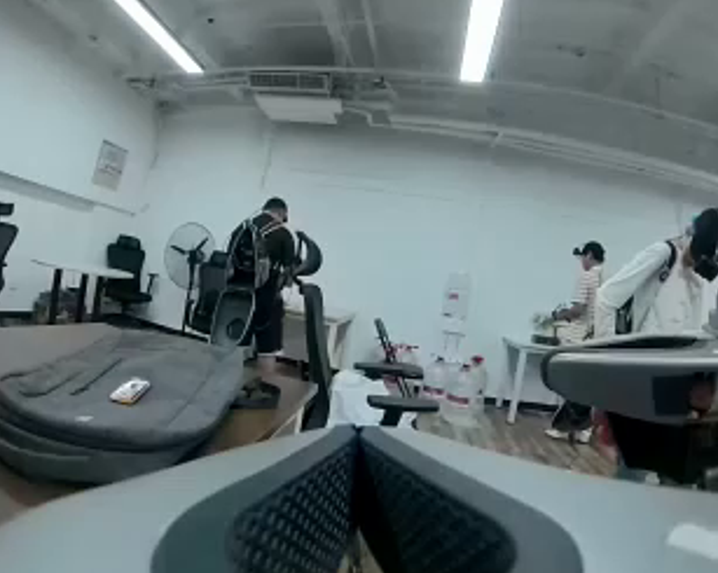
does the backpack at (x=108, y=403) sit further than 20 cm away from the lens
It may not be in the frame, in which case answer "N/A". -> yes
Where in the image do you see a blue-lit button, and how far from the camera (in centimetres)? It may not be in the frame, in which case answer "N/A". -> N/A
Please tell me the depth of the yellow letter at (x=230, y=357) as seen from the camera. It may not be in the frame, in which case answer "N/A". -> N/A
